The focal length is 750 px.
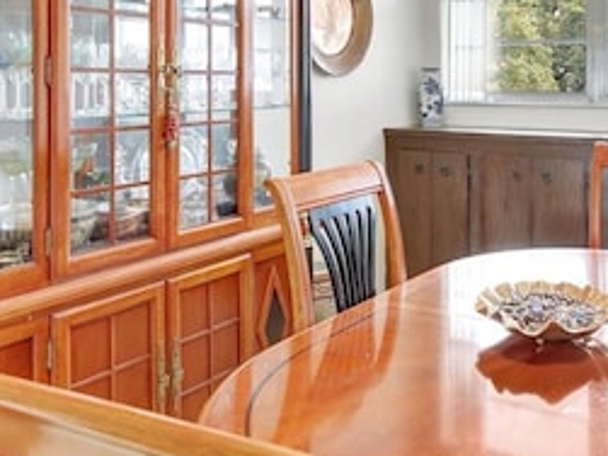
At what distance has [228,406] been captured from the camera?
1290 millimetres

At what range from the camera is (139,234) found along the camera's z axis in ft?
7.72

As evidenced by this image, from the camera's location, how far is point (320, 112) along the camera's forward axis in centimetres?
366

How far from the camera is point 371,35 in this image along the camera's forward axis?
3884 millimetres

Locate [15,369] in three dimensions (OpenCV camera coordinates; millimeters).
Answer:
(-682, 327, 2021)

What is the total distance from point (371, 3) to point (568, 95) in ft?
4.09

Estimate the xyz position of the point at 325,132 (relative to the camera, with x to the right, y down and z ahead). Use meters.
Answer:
(0.12, -0.48, 3.72)

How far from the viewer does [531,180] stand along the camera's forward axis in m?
3.70

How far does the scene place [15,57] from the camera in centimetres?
200

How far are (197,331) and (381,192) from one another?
2.54ft

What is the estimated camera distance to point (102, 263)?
7.31 feet

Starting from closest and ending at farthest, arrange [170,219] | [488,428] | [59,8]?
[488,428]
[59,8]
[170,219]

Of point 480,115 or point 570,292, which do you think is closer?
point 570,292

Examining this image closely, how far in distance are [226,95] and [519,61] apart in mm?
2271

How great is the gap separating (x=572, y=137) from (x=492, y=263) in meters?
1.75

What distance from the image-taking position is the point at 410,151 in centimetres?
409

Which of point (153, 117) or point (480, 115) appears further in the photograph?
point (480, 115)

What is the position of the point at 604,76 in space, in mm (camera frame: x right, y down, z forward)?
(1667, -832, 3900)

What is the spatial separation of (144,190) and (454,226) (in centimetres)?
209

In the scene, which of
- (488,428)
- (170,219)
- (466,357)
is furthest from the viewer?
(170,219)

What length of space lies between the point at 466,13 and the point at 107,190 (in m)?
2.80

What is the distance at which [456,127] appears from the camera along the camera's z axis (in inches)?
172

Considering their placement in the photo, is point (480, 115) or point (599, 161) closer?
point (599, 161)
